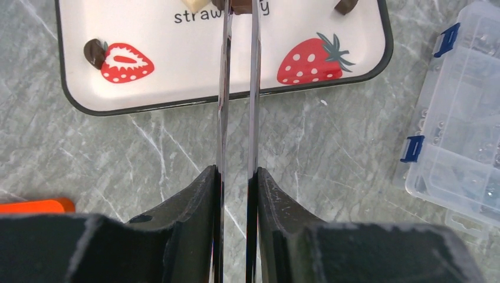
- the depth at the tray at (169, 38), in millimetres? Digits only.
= 284
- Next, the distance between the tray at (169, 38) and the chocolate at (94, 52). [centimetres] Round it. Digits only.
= 8
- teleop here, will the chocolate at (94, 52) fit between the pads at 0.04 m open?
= yes
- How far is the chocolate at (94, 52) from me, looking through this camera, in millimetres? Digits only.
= 271
